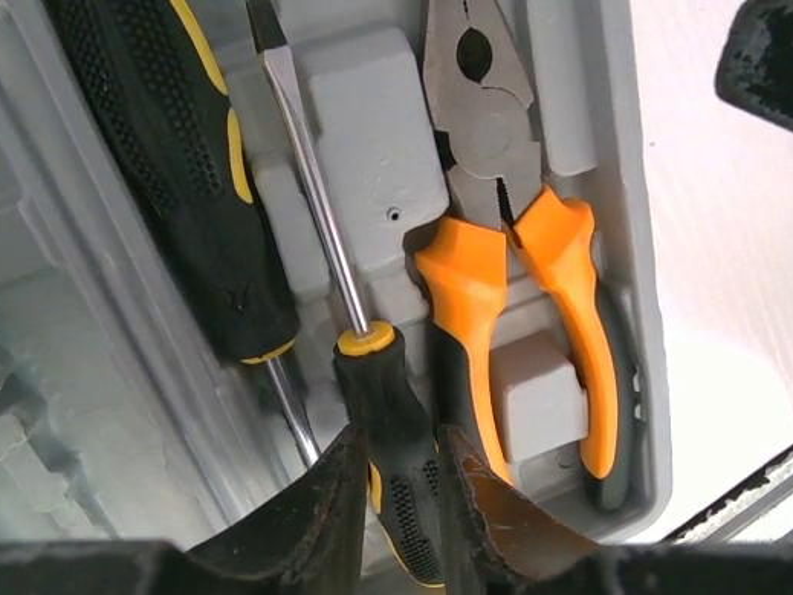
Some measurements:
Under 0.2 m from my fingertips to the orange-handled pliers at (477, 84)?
Yes
